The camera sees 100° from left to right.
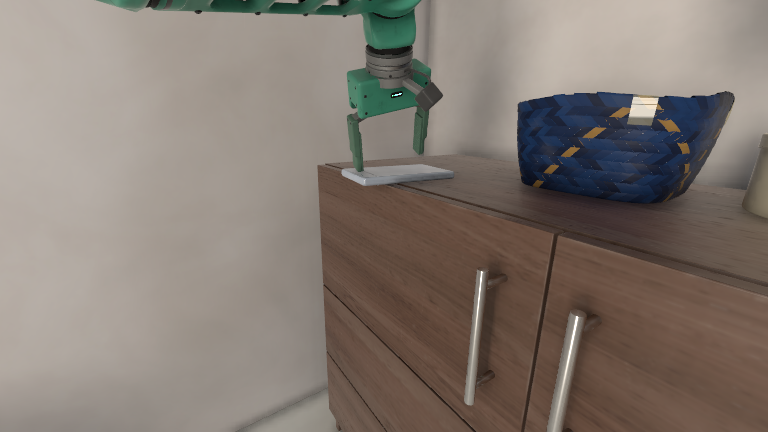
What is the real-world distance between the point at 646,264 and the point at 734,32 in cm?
51.3

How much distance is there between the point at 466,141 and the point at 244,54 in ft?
1.998

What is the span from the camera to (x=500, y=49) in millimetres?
809

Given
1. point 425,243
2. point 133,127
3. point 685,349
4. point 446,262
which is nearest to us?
point 685,349

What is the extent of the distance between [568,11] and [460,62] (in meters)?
0.296

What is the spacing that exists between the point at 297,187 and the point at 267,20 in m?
0.395

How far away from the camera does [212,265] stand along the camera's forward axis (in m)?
0.804

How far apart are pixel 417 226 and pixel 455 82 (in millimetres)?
641

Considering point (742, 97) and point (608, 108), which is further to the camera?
point (742, 97)

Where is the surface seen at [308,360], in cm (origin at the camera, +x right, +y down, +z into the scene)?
(-24.0, 46.0, 103.7)

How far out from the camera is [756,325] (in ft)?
0.665

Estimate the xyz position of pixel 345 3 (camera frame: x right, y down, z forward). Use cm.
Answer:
(-4.1, -22.9, 35.1)

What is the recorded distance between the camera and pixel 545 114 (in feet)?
1.442

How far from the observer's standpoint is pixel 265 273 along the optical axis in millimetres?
886

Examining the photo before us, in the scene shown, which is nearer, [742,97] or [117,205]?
[742,97]

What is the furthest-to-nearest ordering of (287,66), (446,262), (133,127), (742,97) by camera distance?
(287,66), (133,127), (742,97), (446,262)

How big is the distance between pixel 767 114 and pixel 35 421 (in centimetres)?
142.4

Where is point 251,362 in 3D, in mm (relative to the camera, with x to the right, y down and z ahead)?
(-377, 417, 926)

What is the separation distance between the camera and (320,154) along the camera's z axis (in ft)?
2.929

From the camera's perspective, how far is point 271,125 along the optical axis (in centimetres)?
80.3

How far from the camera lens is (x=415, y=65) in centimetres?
46.0

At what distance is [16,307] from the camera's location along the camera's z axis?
62.1 centimetres

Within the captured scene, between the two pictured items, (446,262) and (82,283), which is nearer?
(446,262)
